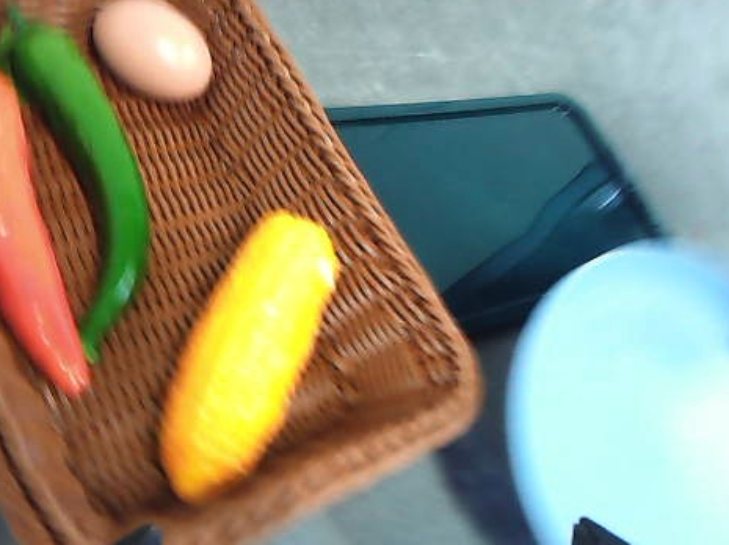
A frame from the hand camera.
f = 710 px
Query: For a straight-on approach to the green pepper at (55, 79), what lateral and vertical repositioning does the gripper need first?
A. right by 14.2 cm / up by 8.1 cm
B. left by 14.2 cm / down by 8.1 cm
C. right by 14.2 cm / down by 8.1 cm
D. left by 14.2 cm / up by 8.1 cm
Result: D. left by 14.2 cm / up by 8.1 cm
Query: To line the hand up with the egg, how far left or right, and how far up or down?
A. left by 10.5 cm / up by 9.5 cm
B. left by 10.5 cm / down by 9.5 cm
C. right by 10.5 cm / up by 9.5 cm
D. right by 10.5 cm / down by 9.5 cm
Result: A. left by 10.5 cm / up by 9.5 cm
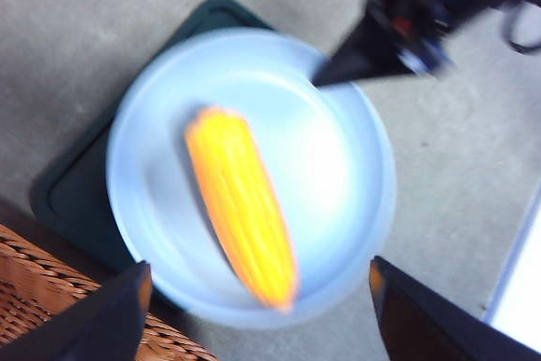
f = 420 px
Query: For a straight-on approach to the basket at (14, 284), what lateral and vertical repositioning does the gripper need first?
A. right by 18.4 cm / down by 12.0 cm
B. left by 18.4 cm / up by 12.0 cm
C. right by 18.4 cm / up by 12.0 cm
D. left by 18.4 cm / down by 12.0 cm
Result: D. left by 18.4 cm / down by 12.0 cm
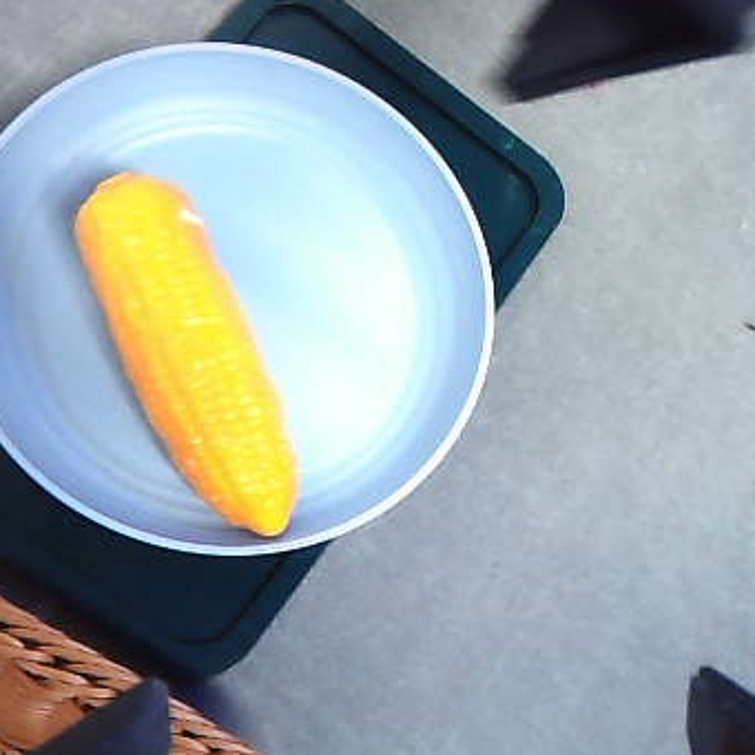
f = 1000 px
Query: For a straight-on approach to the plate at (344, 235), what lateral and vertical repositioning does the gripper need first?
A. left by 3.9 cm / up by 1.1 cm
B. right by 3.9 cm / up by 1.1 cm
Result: A. left by 3.9 cm / up by 1.1 cm
